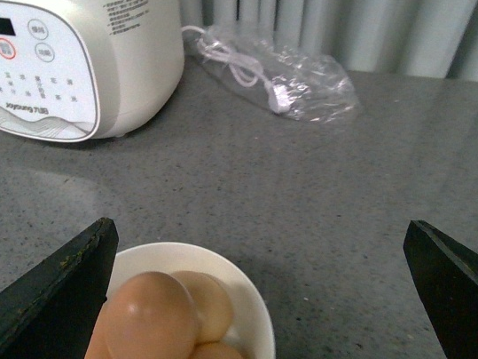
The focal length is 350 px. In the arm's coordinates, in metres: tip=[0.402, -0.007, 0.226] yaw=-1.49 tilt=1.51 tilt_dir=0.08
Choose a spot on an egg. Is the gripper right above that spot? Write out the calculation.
Egg: at (152, 323)
Going straight down, the gripper lands: below the picture
Error right in the picture: about -0.041 m
Error up in the picture: about 0.012 m
Picture right, in the arm's axes = (cos(yaw), sin(yaw)) = (cos(-1.49), sin(-1.49)) = (0.081, -0.997)
Picture up, in the arm's axes = (-sin(yaw), cos(yaw)) = (0.997, 0.081)
Move = error right * picture right + error up * picture up = -0.041 * (0.081, -0.997) + 0.012 * (0.997, 0.081) = (0.009, 0.042) m
New position = tip + move = (0.402, -0.007) + (0.009, 0.042) = (0.411, 0.035) m
Length of the move = sqrt(0.009^2 + 0.042^2) = 0.043 m
Lined up (within 0.02 m)? 0.043 >= 0.02, so no
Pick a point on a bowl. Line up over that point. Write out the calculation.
Bowl: at (250, 332)
Going straight down, the gripper lands: below the picture
Error right in the picture: about 0.004 m
Error up in the picture: about 0.034 m
Picture right, in the arm's axes = (cos(yaw), sin(yaw)) = (cos(-1.49), sin(-1.49)) = (0.081, -0.997)
Picture up, in the arm's axes = (-sin(yaw), cos(yaw)) = (0.997, 0.081)
Move = error right * picture right + error up * picture up = 0.004 * (0.081, -0.997) + 0.034 * (0.997, 0.081) = (0.034, -0.001) m
New position = tip + move = (0.402, -0.007) + (0.034, -0.001) = (0.436, -0.008) m
Length of the move = sqrt(0.034^2 + (-0.001)^2) = 0.034 m
Lined up before moving (within 0.02 m)? 0.034 >= 0.02, so no
